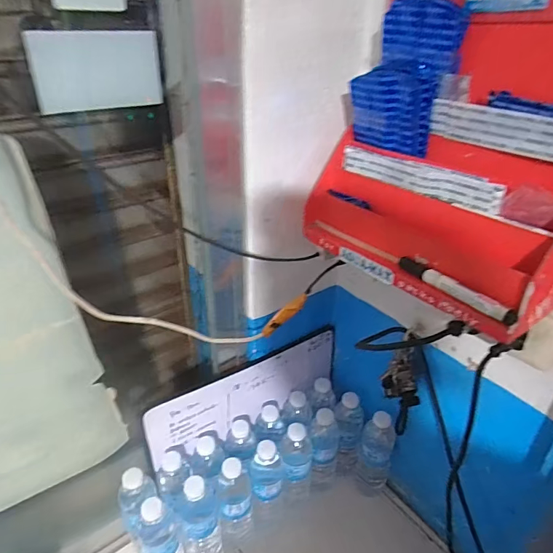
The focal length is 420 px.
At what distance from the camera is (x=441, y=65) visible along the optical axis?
47.9 centimetres

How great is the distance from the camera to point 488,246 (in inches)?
17.21

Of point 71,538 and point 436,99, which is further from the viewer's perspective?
point 71,538

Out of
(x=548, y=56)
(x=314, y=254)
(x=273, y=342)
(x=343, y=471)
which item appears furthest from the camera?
(x=343, y=471)

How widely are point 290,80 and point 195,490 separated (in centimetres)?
61.8

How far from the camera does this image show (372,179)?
554 mm

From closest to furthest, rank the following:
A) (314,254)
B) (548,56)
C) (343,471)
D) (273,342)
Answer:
(548,56) → (314,254) → (273,342) → (343,471)

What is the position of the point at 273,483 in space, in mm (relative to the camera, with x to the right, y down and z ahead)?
(-4, 359, 734)

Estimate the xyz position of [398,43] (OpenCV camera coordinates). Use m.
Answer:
(0.146, -0.280, 0.509)

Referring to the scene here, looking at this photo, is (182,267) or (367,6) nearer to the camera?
(367,6)

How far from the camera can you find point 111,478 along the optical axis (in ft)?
2.54

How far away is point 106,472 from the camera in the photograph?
771 millimetres

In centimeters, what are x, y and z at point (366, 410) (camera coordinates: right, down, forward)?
(17.6, 26.1, 82.8)

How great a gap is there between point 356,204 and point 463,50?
229mm

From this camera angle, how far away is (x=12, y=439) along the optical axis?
0.56 meters

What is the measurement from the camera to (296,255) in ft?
2.17

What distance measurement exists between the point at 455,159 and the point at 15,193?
487 millimetres

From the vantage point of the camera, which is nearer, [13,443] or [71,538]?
[13,443]

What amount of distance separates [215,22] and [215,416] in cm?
60.8

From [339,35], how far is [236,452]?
2.227 feet

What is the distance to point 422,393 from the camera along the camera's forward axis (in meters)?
0.70

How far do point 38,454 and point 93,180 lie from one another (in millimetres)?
441

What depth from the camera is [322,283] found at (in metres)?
0.80
